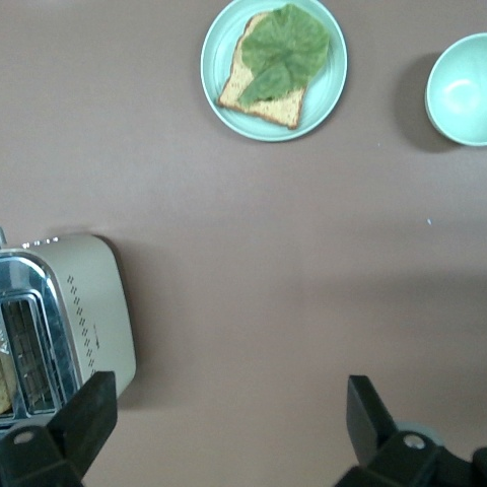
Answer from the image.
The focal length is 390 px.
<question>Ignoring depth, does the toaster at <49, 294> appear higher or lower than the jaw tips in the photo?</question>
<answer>higher</answer>
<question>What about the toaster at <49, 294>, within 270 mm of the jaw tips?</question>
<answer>nope</answer>
